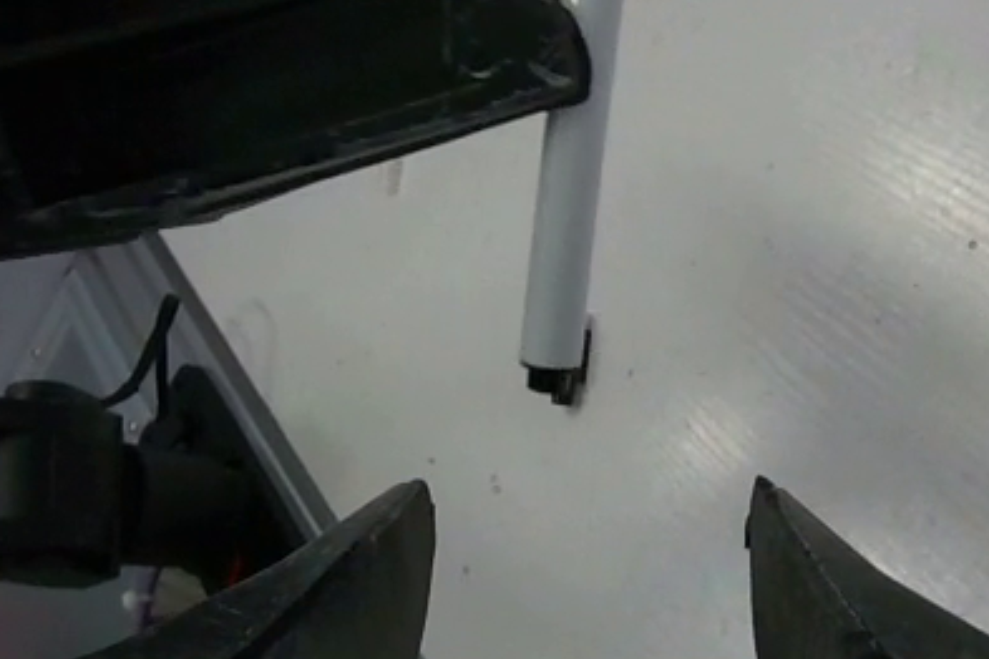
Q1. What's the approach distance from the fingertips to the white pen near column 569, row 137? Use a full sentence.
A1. In the gripper's forward direction, the gap from the tips to the white pen near column 569, row 137 measures 41 millimetres.

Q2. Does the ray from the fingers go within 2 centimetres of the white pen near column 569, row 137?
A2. No

